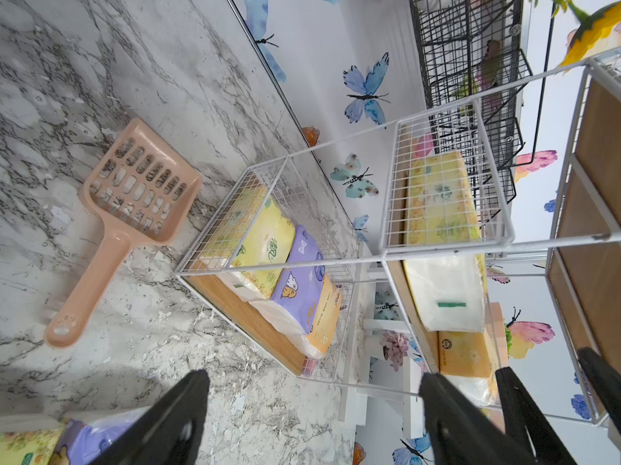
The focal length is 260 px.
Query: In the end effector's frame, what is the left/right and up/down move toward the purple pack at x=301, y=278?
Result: The alignment correction needed for the purple pack at x=301, y=278 in gripper coordinates is 1.8cm left and 13.8cm down.
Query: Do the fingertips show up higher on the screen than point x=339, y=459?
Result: Yes.
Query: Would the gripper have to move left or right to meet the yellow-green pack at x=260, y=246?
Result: Left, no doubt.
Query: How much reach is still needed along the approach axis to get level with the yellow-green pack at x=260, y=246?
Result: 23.6cm ahead.
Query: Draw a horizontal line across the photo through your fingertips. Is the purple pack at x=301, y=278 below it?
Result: No.
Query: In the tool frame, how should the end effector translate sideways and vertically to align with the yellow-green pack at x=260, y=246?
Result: It's 6.9cm left and 7.5cm down in the gripper's frame.
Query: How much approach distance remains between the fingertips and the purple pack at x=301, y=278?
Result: About 25.8cm, forward only.
